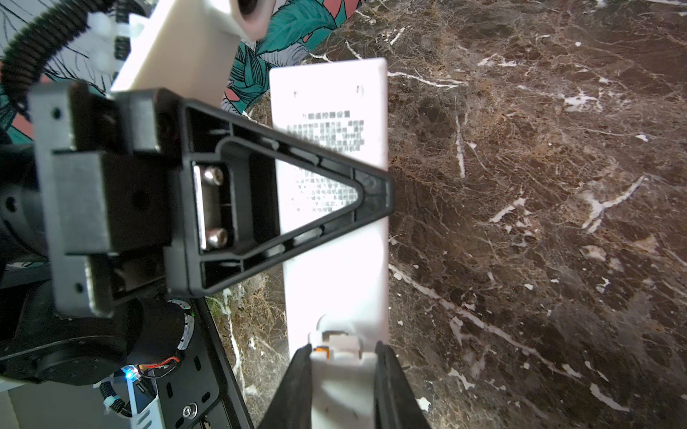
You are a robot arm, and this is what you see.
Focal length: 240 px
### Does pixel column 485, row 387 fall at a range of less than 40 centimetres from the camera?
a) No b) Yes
b

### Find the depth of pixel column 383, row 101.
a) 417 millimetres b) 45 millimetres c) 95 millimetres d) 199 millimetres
c

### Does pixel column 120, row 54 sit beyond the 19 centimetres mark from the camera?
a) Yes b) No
b

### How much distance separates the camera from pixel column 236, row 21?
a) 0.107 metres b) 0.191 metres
a

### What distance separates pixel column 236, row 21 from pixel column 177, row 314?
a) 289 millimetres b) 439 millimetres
a

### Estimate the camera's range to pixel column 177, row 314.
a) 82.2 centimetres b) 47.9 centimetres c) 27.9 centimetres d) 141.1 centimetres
c

